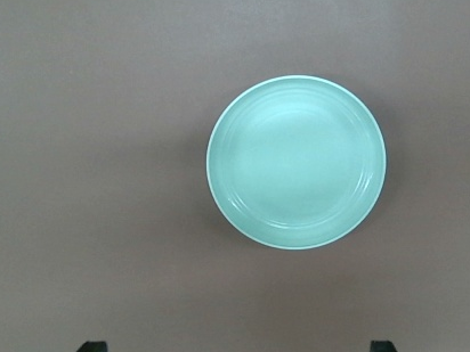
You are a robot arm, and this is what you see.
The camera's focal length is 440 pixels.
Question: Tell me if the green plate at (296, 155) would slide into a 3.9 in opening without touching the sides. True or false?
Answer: False.

